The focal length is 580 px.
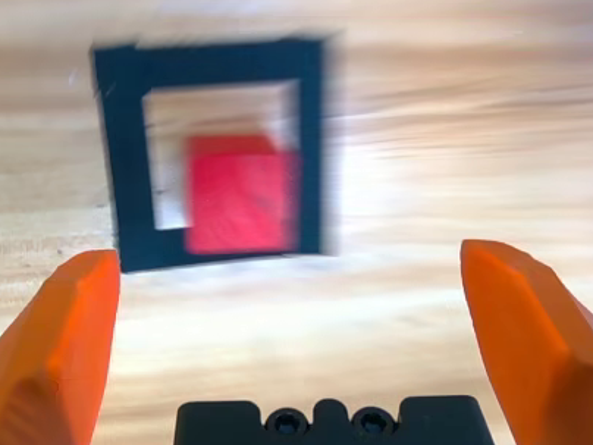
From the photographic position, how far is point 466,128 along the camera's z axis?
0.280m

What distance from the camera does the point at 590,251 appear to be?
1.040ft

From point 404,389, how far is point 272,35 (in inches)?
7.90

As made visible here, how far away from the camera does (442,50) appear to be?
26.5cm

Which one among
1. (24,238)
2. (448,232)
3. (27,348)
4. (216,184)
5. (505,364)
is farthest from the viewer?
(448,232)

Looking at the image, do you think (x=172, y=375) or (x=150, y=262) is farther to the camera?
(x=172, y=375)

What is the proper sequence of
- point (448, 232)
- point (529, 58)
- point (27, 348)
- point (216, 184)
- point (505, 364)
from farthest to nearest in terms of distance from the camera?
point (448, 232) > point (529, 58) > point (216, 184) > point (505, 364) > point (27, 348)

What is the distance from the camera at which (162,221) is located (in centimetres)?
26.5

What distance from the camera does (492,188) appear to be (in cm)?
29.3

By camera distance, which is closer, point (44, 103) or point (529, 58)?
point (44, 103)

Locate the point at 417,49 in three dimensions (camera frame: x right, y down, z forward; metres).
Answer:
(0.054, -0.077, 0.263)

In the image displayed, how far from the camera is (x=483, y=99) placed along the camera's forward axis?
27.7cm

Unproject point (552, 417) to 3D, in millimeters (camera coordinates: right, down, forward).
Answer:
(45, 34, 103)

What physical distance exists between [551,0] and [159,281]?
0.221 m

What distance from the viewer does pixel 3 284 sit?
259mm

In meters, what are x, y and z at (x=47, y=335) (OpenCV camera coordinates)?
(-0.043, 0.020, 0.096)

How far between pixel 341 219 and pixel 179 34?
0.369ft

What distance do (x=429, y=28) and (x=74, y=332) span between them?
21.6 centimetres

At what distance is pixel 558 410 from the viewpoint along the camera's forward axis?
0.334 ft

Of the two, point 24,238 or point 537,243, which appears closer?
point 24,238

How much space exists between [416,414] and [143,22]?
20.7 cm

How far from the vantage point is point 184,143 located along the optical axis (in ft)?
0.838

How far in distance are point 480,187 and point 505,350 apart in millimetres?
183
